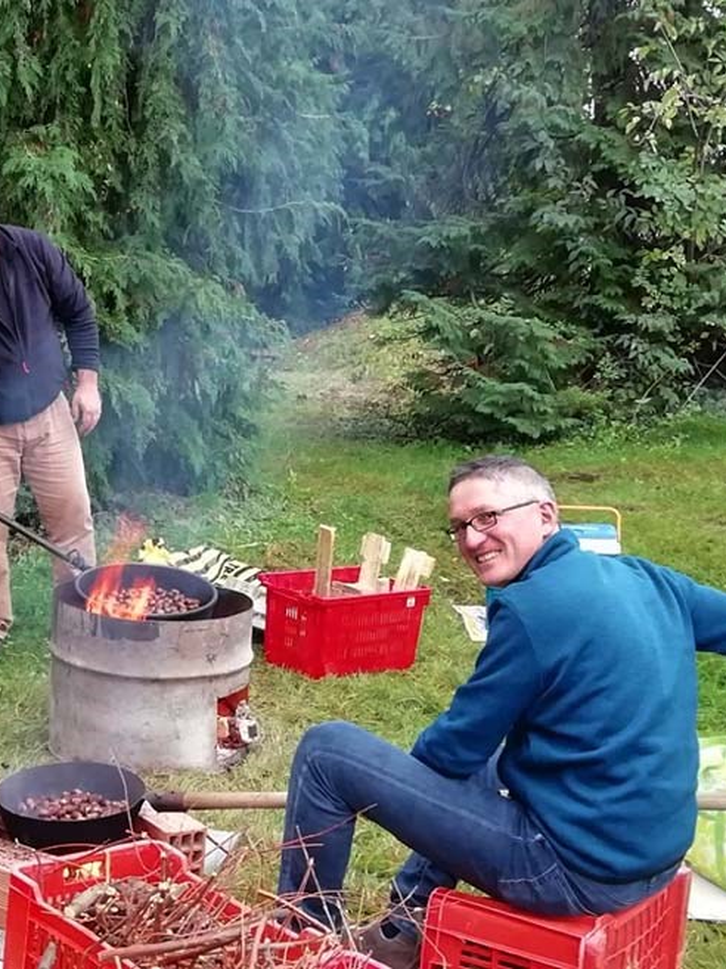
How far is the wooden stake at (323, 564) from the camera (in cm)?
543.0
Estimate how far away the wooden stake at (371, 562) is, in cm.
565.2
